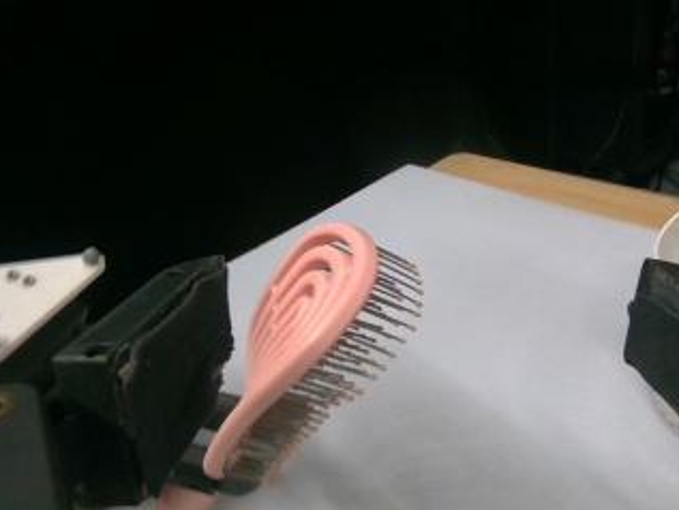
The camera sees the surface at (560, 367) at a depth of 30.7 centimetres.
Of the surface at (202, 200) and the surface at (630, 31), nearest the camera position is the surface at (202, 200).
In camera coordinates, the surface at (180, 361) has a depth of 7.6 centimetres.
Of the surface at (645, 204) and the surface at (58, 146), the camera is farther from the surface at (58, 146).
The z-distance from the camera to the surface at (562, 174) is 55.8 centimetres.
